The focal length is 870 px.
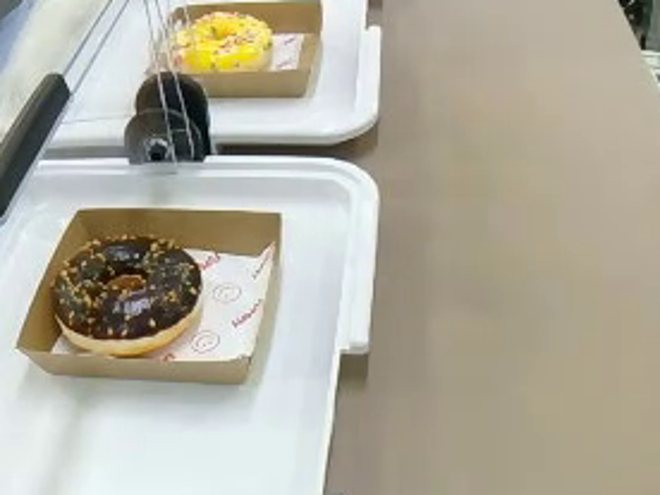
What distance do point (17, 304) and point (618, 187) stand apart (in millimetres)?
441

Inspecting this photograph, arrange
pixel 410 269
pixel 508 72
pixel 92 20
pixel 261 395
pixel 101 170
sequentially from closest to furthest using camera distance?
pixel 92 20 < pixel 261 395 < pixel 410 269 < pixel 101 170 < pixel 508 72

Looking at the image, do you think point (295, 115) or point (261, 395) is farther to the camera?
point (295, 115)

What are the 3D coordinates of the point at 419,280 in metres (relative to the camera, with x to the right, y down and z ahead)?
(0.058, 0.021, 0.560)

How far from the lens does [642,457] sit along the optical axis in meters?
0.454

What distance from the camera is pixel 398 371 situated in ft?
1.648

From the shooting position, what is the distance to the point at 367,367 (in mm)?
505

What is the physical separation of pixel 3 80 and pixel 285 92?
1.122 feet

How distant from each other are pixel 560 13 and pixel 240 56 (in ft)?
1.148

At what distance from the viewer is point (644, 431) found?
468mm

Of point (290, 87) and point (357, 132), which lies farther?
point (290, 87)

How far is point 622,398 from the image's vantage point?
48.6cm

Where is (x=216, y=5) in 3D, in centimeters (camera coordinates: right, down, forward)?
(-10.6, -24.1, 83.6)

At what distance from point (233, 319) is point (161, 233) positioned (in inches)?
3.46

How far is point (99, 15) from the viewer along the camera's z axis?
0.446m

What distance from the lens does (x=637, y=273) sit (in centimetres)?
56.5

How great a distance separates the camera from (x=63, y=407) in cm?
47.8
